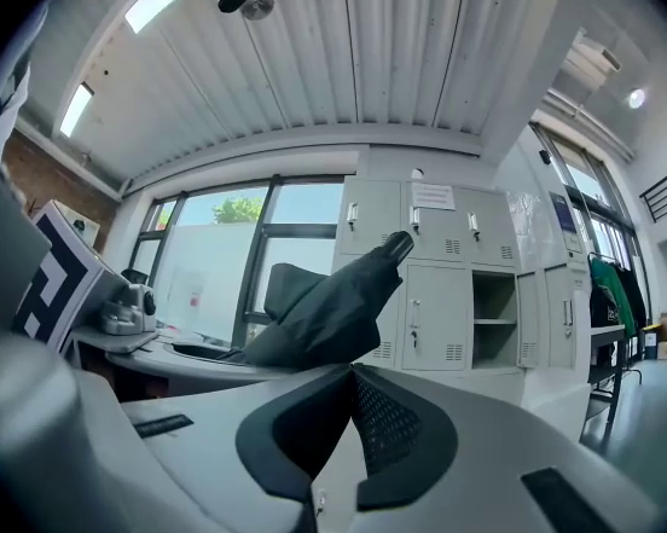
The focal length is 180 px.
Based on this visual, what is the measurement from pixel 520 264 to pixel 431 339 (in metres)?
0.565

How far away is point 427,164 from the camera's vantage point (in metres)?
1.338

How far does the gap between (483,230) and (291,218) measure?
60.36 inches

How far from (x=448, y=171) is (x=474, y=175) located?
0.244 m

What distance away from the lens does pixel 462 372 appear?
0.534 m

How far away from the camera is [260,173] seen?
1882 millimetres

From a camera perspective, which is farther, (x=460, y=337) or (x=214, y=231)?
(x=214, y=231)

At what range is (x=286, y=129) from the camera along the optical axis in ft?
5.271

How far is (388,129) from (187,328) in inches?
108.89

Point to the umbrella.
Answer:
(324, 307)

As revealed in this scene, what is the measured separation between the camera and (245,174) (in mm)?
1908

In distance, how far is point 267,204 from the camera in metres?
1.752

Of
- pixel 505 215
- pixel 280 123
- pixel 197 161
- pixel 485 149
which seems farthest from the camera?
pixel 197 161

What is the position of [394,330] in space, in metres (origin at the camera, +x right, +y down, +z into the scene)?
(0.225, 0.241, 0.634)

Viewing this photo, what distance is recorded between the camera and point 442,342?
584 mm

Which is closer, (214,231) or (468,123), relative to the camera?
(468,123)

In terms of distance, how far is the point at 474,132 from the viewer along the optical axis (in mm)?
1214

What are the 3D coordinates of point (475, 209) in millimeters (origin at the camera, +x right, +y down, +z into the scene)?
(676, -281, 707)
